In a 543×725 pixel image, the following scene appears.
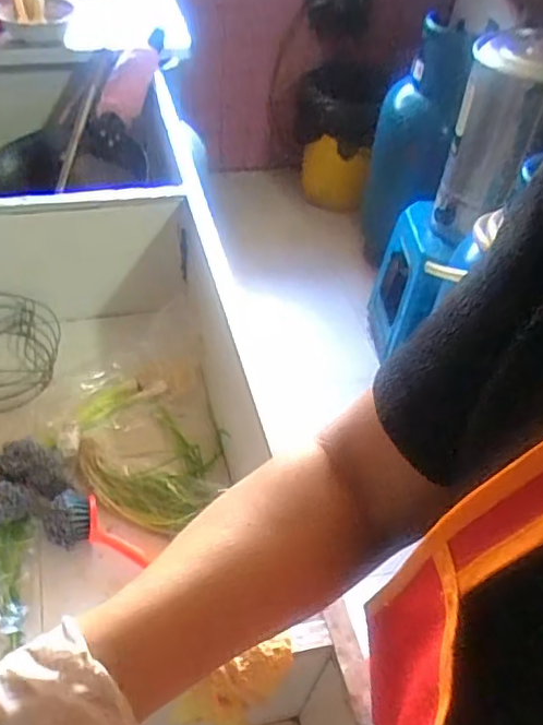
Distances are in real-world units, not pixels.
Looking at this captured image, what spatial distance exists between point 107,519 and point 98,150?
770 millimetres

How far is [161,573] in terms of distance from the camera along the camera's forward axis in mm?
279

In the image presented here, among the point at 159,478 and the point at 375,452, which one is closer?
the point at 375,452

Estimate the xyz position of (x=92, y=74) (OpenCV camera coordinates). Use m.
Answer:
(-0.360, -0.555, 1.330)

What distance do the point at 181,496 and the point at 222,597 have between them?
1.685 feet

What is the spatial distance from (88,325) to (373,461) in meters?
0.803

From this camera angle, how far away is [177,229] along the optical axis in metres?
0.993

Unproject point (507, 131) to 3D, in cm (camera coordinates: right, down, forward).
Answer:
(53.6, -51.1, 156.6)

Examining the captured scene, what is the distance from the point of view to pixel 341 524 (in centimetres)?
30.7

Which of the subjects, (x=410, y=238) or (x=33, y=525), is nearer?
(x=33, y=525)

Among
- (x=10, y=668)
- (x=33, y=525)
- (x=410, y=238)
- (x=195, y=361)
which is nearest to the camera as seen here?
(x=10, y=668)

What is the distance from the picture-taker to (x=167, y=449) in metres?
0.847

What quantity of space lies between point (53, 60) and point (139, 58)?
201 millimetres

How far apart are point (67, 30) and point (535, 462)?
1.331m

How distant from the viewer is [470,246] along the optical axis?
1423mm

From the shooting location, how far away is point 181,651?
0.852 feet

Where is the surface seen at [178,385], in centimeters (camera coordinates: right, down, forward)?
(-13.9, 3.9, 91.8)

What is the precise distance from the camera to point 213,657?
26.3 centimetres

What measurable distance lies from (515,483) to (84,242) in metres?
0.870

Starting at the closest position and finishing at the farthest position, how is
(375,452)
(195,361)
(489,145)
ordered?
(375,452) → (195,361) → (489,145)

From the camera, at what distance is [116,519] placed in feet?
2.495

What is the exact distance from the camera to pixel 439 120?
2124 mm

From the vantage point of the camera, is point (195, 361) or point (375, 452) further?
point (195, 361)
